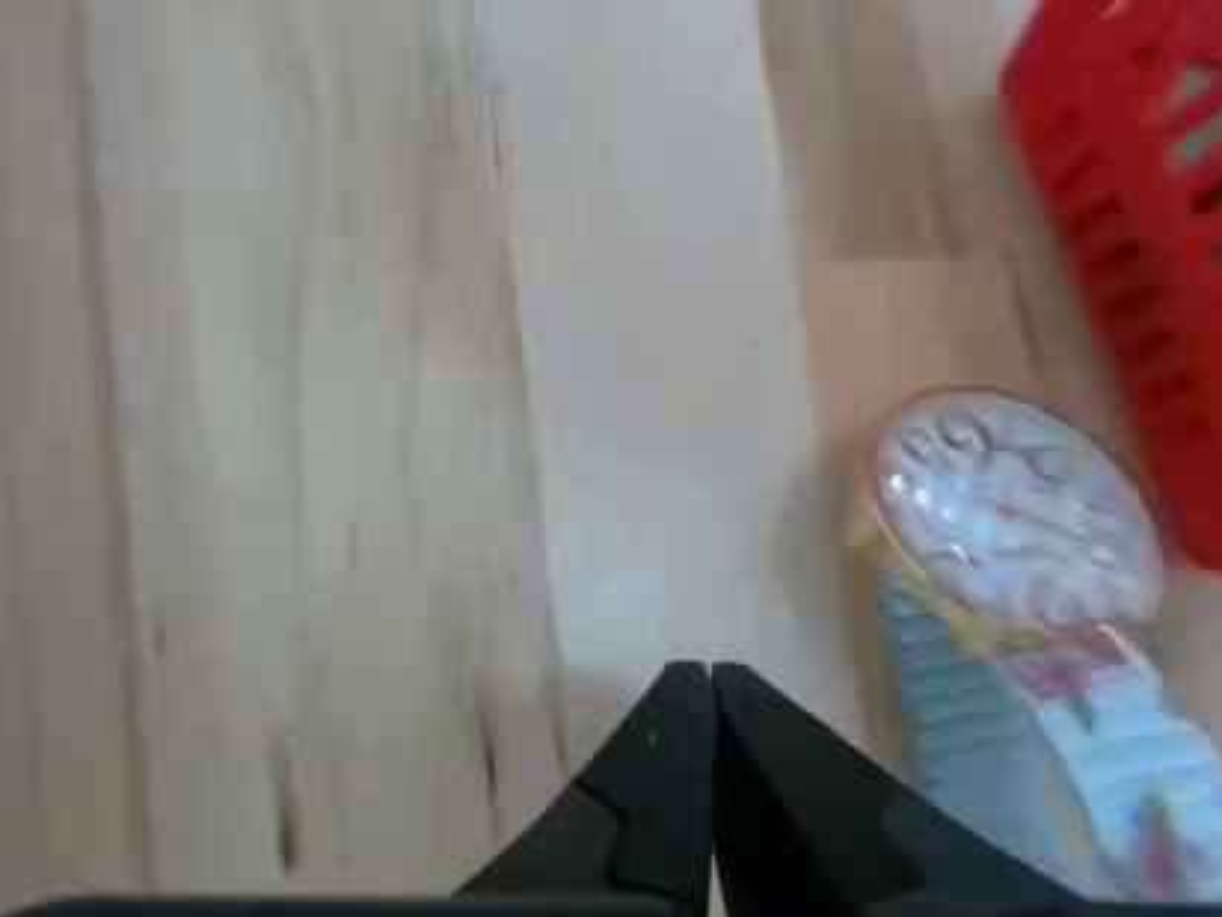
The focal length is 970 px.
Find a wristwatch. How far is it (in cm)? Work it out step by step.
Position in the image: (1003, 520)
Edge pixels: (898, 702), (1139, 628)
Span in the image = √((1139 − 898)² + (702 − 628)²) = 252 px
Physical span ≈ 3.2 cm
Depth = focal length × physical span / span in the image = 970 × 3.2 / 252 = 12.3 cm
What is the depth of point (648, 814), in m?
0.070
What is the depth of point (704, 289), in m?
0.146
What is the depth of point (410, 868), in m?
0.125
